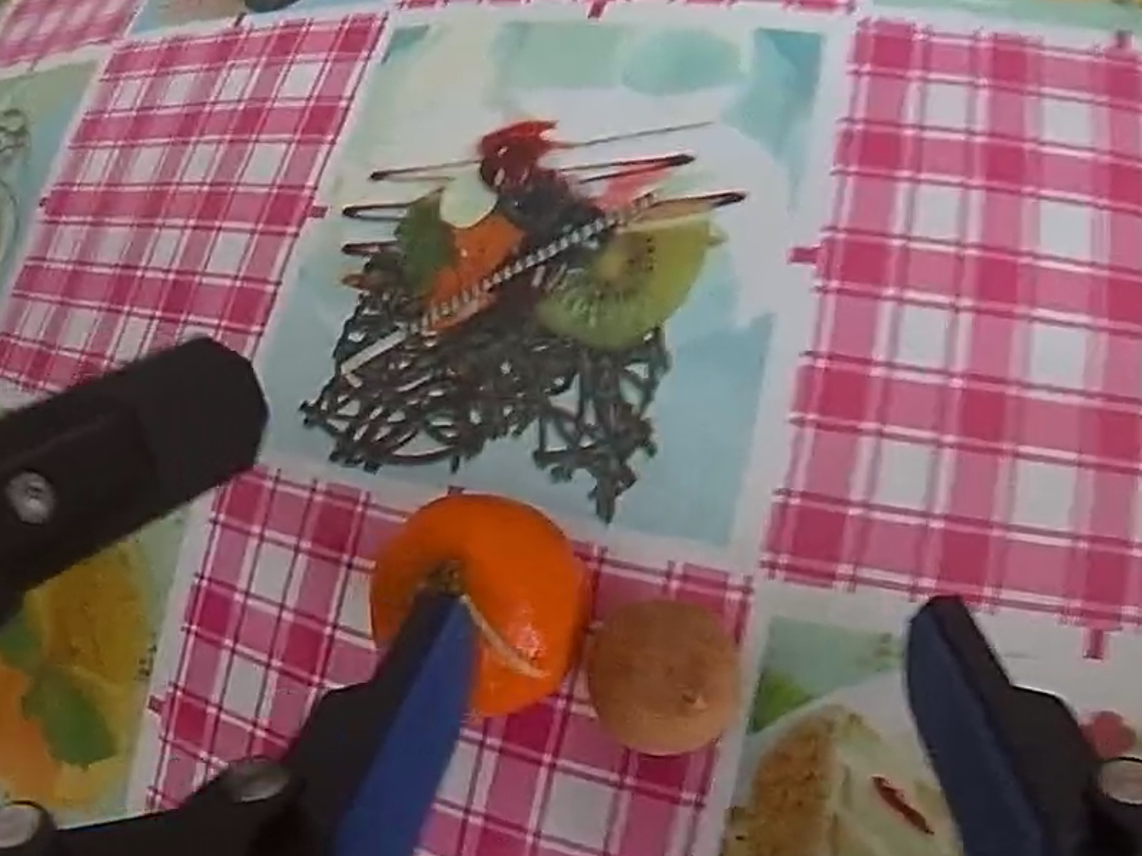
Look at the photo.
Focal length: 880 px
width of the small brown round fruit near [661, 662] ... 2.4 centimeters
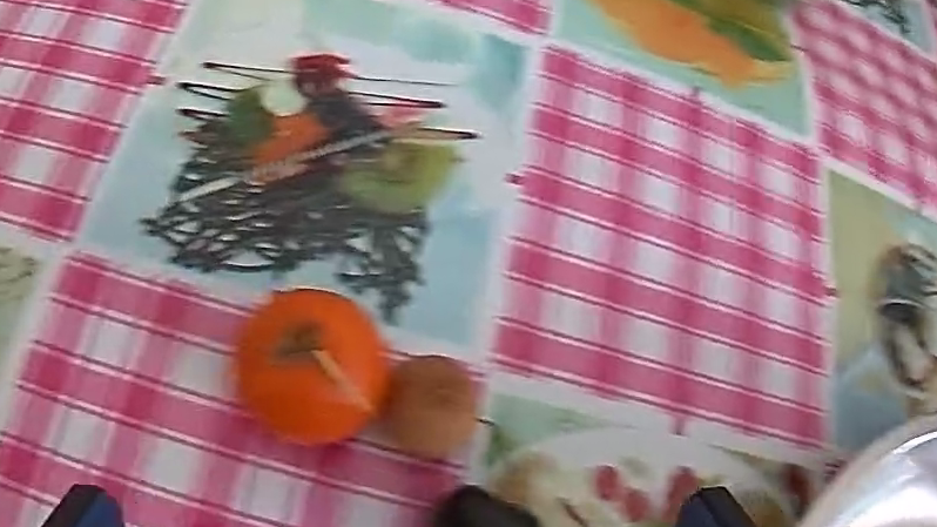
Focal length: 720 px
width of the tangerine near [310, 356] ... 3.6 centimeters
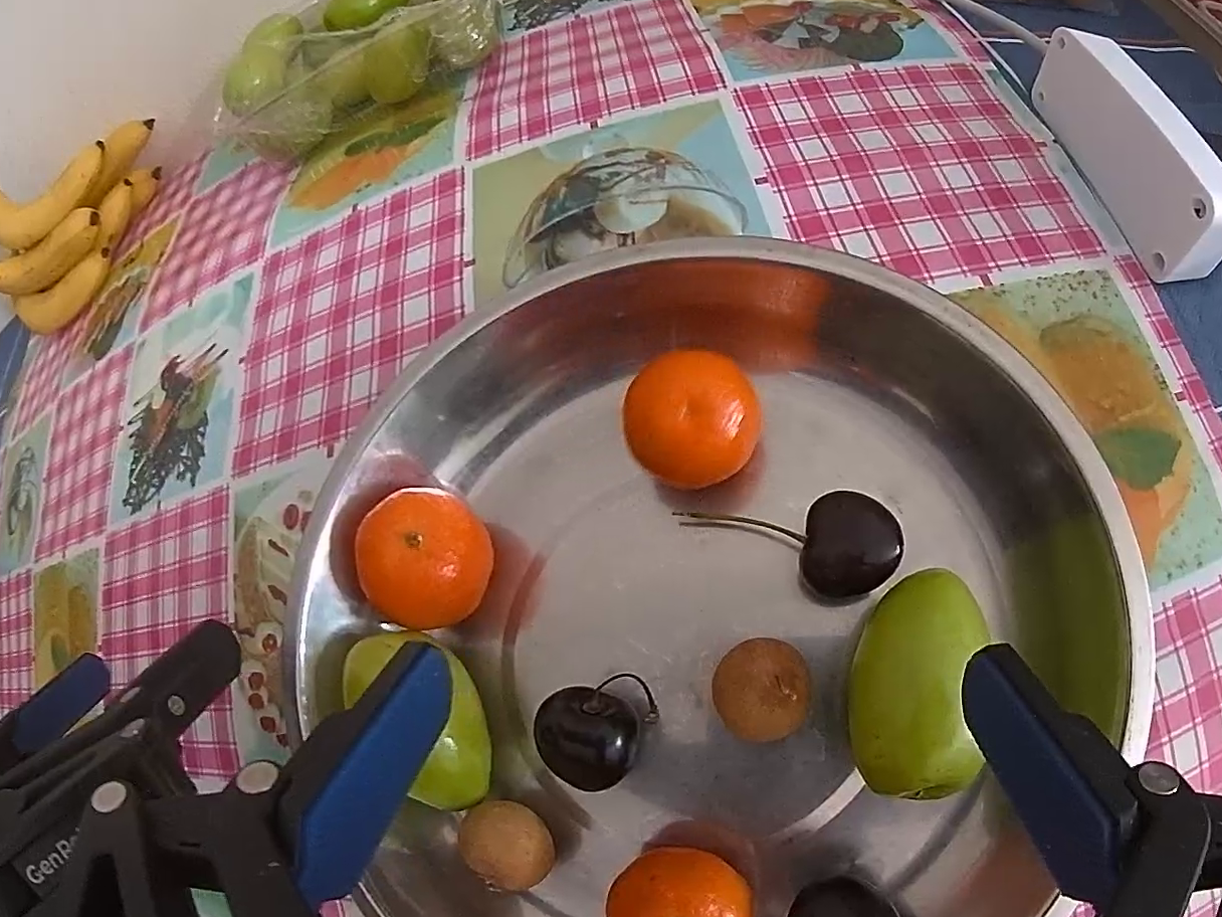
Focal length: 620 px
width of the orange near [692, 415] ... 3.6 centimeters
